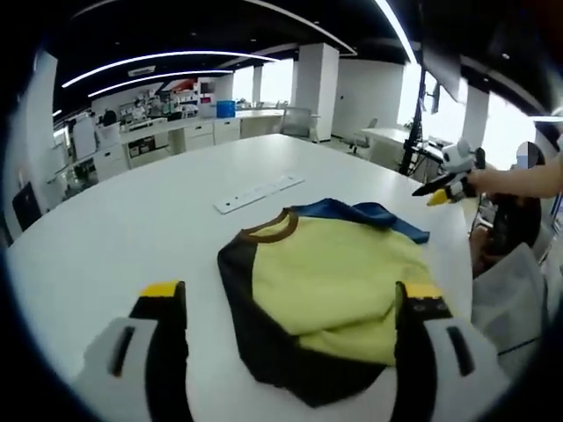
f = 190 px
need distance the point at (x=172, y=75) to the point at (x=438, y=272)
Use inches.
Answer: 310.2 inches
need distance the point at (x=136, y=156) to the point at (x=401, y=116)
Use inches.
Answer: 259.9 inches
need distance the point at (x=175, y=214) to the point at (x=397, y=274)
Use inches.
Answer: 19.4 inches
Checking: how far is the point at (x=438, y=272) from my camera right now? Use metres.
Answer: 0.282 metres
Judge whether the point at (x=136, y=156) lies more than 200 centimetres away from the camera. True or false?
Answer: true
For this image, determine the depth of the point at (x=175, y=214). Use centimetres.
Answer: 39.5 centimetres
